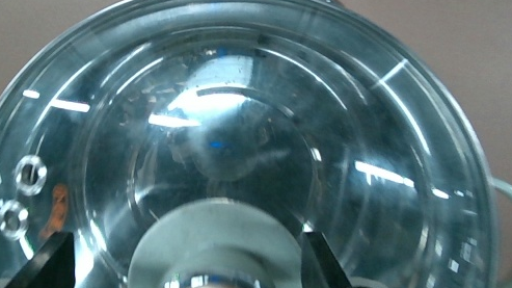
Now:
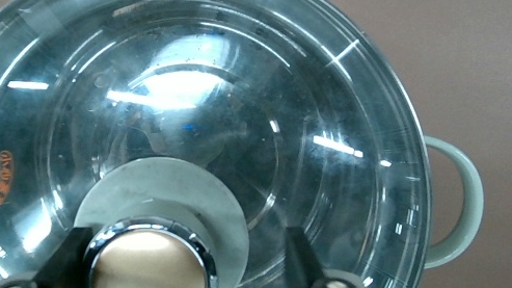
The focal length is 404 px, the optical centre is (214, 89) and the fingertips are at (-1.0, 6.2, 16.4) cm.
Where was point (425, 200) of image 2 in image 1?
[489, 235]
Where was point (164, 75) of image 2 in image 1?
[203, 97]
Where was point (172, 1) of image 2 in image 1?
[216, 27]
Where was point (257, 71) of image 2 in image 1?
[297, 94]
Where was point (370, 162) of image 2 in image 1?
[420, 191]
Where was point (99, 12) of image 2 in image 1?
[143, 40]
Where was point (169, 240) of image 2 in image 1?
out of view
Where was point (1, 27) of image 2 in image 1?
[53, 57]
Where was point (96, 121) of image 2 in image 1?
[132, 141]
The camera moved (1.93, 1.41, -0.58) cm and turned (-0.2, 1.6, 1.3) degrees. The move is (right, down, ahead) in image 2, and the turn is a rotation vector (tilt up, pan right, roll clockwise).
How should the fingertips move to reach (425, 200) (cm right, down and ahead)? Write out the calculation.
In image 1: (489, 235)
Lens distortion: small
With the camera's turn undone = (489, 235) rotated by (0.2, -1.6, -1.3) degrees = (476, 225)
Disparity in x = 476 - 425 = 51 px
Pixels from centre = 476 - 214 = 262 px
Depth = (focal length * move right - pixels from centre * move ahead) / disparity = (404 * 1.93 - 262 * (-0.58)) / 51 = (779.72 - (-151.96)) / 51 = 931.68 / 51 = 18.3 cm
Right of the camera = (x - centre x) * depth / focal length = (425 - 214) * 18.3 / 404 = 9.6 cm
Down from the camera = (y - centre y) * depth / focal length = (200 - 89) * 18.3 / 404 = 5.0 cm
From the fingertips = (right, down, depth) - fingertips = (9.6, 5.0, 18.3) - (-1.0, 6.2, 16.4) = (10.6, -1.2, 1.9) cm
If I closed now, would that point be between the fingertips? no
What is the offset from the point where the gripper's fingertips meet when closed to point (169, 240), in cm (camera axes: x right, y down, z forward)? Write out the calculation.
In image 1: out of view, so can't triangulate
Estimated depth ≈ 12.8 cm
Right of the camera = (x - centre x) * depth / focal length = (169 - 214) * 12.8 / 404 = -1.4 cm
Down from the camera = (y - centre y) * depth / focal length = (240 - 89) * 12.8 / 404 = 4.8 cm
From the fingertips = (right, down, depth) - fingertips = (-1.4, 4.8, 12.8) - (-1.0, 6.2, 16.4) = (-0.4, -1.4, -3.6) cm
If I closed now, would that point be between the fingertips? maybe
